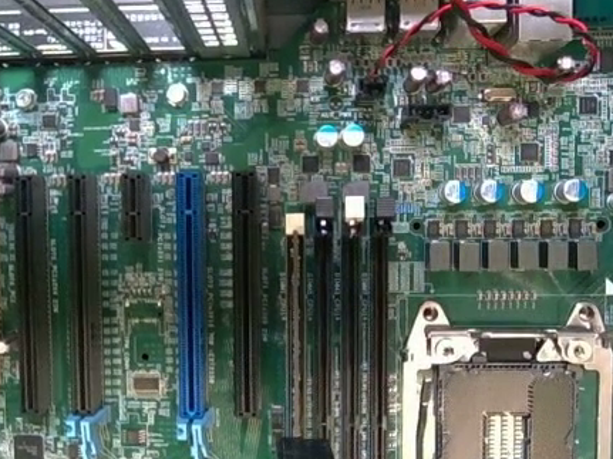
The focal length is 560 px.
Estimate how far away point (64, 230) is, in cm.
21.6
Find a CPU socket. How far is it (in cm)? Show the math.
Position in the image: (509, 428)
Edges: (403, 425), (612, 428)
Size in the image = √((612 - 403)² + (428 - 425)²) = 209 px
Real size ≈ 7.7 cm
Distance = focal length × real size / size in the image = 560 × 7.7 / 209 = 20.6 cm
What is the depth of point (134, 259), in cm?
21.5
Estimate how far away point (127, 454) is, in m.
0.218
